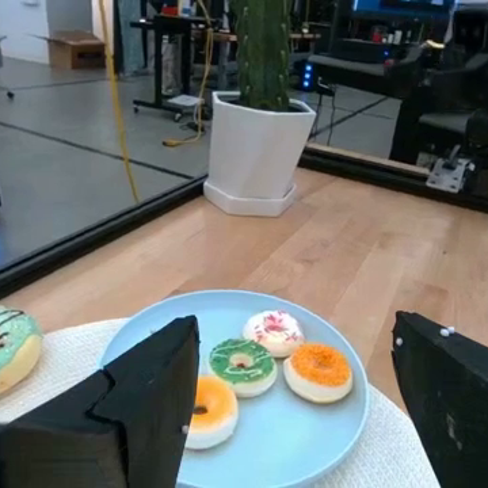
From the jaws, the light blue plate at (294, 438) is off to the right as seen in the photo.
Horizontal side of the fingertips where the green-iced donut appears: left
